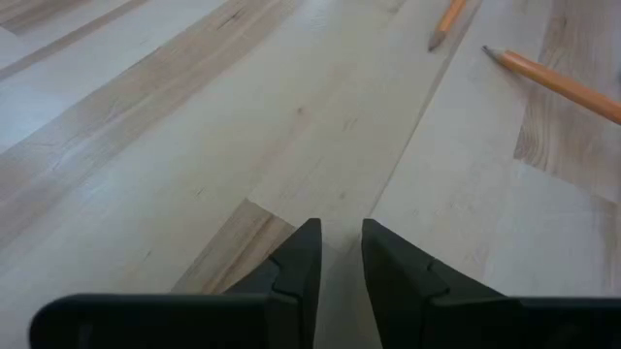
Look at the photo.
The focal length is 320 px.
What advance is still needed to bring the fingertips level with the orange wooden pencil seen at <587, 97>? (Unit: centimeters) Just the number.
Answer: 5.3
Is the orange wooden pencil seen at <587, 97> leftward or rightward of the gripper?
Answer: right
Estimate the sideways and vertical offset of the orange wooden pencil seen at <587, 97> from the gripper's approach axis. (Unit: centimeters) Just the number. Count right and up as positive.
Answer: [11.8, 3.9]
